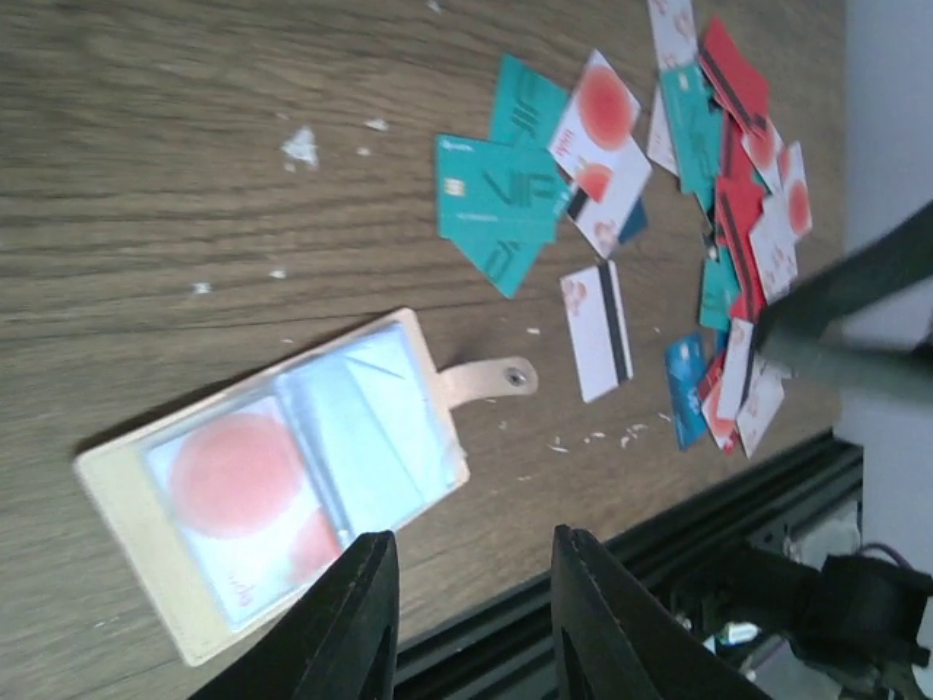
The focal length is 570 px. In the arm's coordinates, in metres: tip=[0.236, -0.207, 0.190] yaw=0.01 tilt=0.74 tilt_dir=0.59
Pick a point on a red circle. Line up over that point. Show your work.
Red circle: at (238, 474)
Where the gripper would land: (214, 423)
Offset right in the picture ≈ 0.009 m
Offset up in the picture ≈ -0.023 m
Picture right, in the arm's axes = (cos(yaw), sin(yaw)) = (cos(0.01), sin(0.01)) = (1.000, 0.010)
Picture up, in the arm's axes = (-sin(yaw), cos(yaw)) = (-0.010, 1.000)
Move = offset right · picture right + offset up · picture up = 0.009 · (1.000, 0.010) + (-0.023) · (-0.010, 1.000) = (0.009, -0.023) m
Goal = tip + move = (0.236, -0.207) + (0.009, -0.023) = (0.245, -0.230) m
Distance to move = √(0.009² + (-0.023)²) = 0.025 m
Lined up before the move (within 0.02 m)? 0.025 ≥ 0.02, so no
